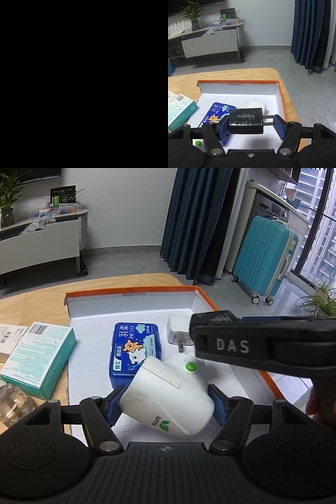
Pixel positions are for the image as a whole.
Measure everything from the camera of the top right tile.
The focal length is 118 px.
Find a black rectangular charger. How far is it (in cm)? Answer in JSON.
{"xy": [245, 120], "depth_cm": 12.1}
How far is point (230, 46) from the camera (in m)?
1.05
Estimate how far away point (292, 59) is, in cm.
131.5
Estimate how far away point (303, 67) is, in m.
1.16
